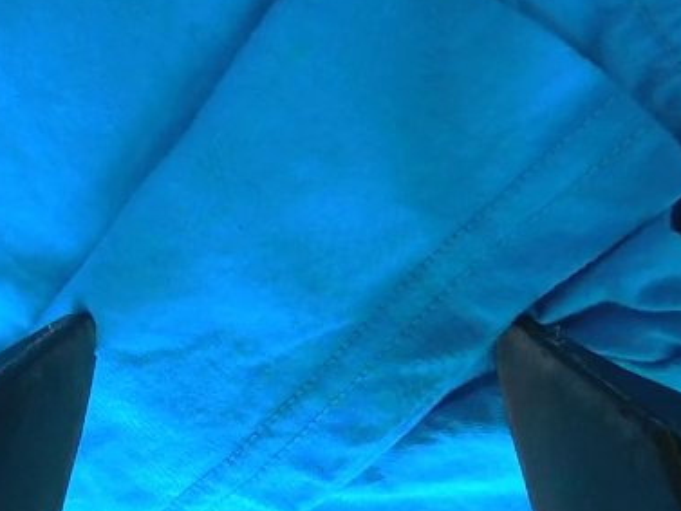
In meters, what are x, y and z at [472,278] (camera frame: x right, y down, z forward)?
(0.024, 0.004, 0.133)

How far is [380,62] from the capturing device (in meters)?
0.12

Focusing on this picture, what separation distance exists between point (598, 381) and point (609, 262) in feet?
0.10

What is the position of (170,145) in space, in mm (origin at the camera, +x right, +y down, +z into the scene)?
(-33, -21, 135)

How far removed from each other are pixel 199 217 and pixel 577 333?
0.08 metres

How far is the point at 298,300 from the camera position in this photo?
13.9 centimetres

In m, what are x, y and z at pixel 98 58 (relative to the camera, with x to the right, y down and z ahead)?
(-0.045, -0.036, 0.128)

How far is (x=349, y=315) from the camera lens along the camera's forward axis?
0.14 m

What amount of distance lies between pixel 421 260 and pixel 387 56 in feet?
0.12

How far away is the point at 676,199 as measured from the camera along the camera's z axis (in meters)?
0.12

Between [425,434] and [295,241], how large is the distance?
0.177 feet

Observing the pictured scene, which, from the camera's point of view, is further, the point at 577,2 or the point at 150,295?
the point at 150,295

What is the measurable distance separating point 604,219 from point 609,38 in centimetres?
3.1

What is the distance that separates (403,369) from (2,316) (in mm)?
92

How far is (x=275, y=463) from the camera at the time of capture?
15.7cm

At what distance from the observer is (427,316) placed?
0.450 feet

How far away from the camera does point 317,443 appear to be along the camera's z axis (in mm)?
153

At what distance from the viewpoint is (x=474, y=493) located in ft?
0.54

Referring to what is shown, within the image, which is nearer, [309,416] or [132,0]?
[132,0]

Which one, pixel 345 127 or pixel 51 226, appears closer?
pixel 345 127

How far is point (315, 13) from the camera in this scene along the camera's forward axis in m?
0.12
